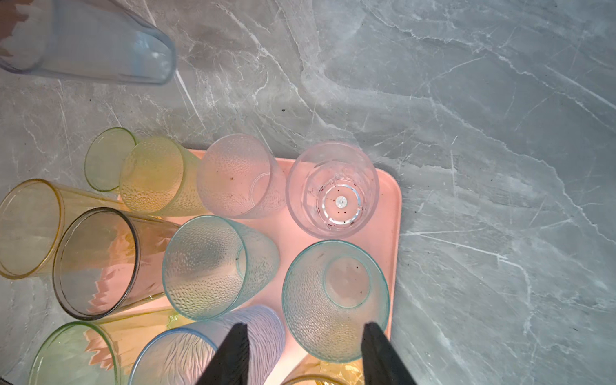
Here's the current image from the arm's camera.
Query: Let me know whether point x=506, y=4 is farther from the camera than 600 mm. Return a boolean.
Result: false
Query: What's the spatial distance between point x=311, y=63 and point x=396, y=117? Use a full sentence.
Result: From point x=311, y=63 to point x=396, y=117 it is 137 mm.
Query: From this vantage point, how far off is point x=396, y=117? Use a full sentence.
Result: From the lens, point x=396, y=117 is about 336 mm away.
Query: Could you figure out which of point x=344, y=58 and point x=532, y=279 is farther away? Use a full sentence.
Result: Looking at point x=344, y=58 and point x=532, y=279, the one further back is point x=344, y=58.
